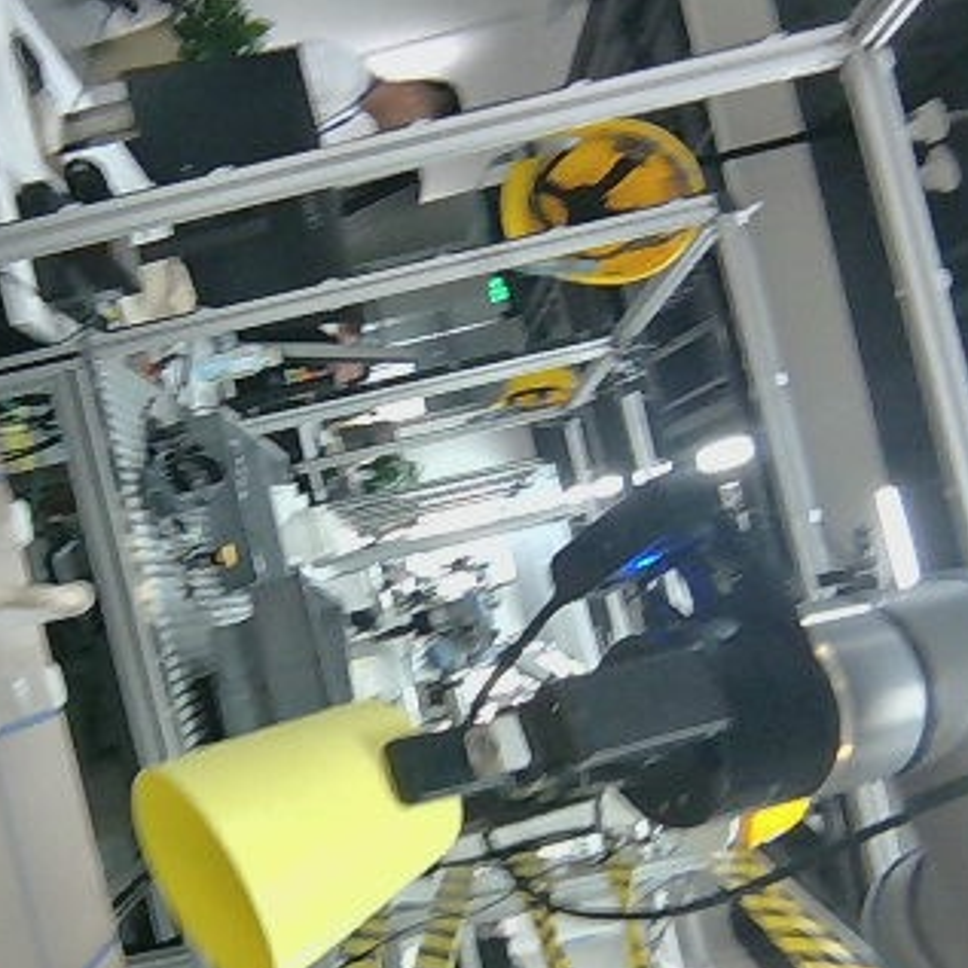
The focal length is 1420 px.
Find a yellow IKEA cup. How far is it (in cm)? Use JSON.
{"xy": [276, 832], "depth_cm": 43.3}
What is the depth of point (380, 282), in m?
1.907
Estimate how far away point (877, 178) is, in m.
1.346
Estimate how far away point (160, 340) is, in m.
1.990
